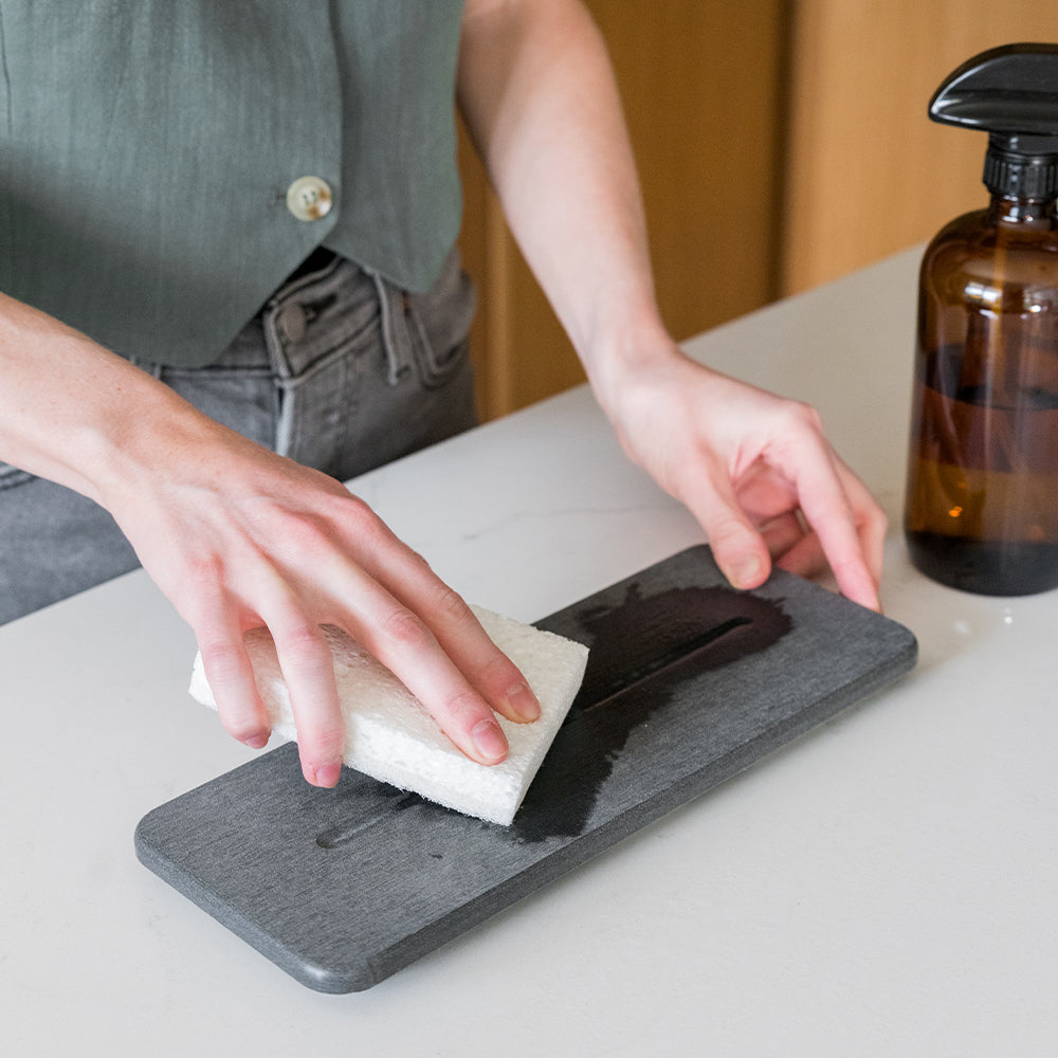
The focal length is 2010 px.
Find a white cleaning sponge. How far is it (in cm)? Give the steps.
Pixel: (415, 730)
Edge pixels: (193, 695), (558, 727)
Apparent size = sqrt((558 - 193)**2 + (727 - 695)**2) = 366 px
Real size ~ 11.0 cm
Depth = focal length * real size / apparent size = 2010 * 11.0 / 366 = 60.4 cm
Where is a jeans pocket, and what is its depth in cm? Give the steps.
Pixel: (441, 324)
Edge pixels: (431, 388), (453, 250)
Apparent size = sqrt((453 - 431)**2 + (388 - 250)**2) = 140 px
Real size ~ 6.2 cm
Depth = focal length * real size / apparent size = 2010 * 6.2 / 140 = 89.0 cm
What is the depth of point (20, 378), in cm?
63.2
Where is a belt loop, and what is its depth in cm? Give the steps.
Pixel: (394, 329)
Edge pixels: (376, 272), (402, 380)
Apparent size = sqrt((402 - 376)**2 + (380 - 272)**2) = 111 px
Real size ~ 4.7 cm
Depth = focal length * real size / apparent size = 2010 * 4.7 / 111 = 85.1 cm
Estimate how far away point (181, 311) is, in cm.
77.5
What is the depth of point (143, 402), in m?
0.627
